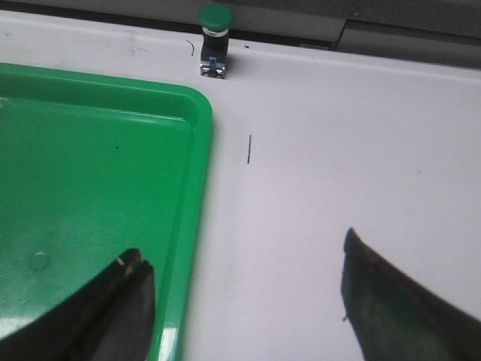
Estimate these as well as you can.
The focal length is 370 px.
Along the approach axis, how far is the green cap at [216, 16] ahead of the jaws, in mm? 323 mm
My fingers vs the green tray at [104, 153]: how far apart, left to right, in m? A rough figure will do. 0.14 m left
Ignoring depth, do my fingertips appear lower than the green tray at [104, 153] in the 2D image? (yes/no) Yes
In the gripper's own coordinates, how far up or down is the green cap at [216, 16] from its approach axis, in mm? 86 mm up
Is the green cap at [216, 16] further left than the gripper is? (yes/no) Yes
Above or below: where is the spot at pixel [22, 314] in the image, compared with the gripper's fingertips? Below
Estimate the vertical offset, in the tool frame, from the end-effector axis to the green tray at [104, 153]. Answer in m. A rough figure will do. 0.04 m down
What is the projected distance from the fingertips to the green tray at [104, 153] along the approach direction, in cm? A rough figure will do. 26 cm
